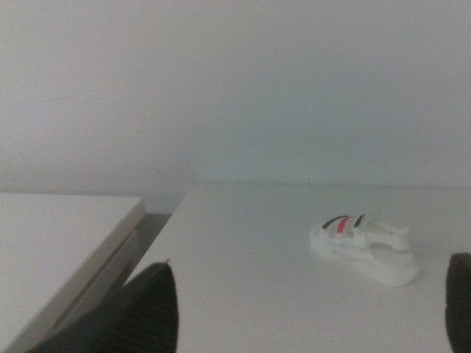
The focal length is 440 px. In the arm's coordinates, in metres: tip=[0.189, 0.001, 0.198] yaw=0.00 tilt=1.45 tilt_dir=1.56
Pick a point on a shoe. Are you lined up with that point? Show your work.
Shoe: at (366, 249)
Spot straight below the gripper: below the picture
Error right in the picture ≈ 0.079 m
Error up in the picture ≈ 0.292 m
Picture right, in the arm's axes = (cos(yaw), sin(yaw)) = (cos(0.00), sin(0.00)) = (1.000, 0.000)
Picture up, in the arm's axes = (-sin(yaw), cos(yaw)) = (0.000, 1.000)
Move = error right · picture right + error up · picture up = 0.079 · (1.000, 0.000) + 0.292 · (0.000, 1.000) = (0.079, 0.292) m
New position = tip + move = (0.189, 0.001) + (0.079, 0.292) = (0.268, 0.293) m
Length of the move = √(0.079² + 0.292²) = 0.302 m
Lined up (within 0.02 m)? 0.302 ≥ 0.02, so no
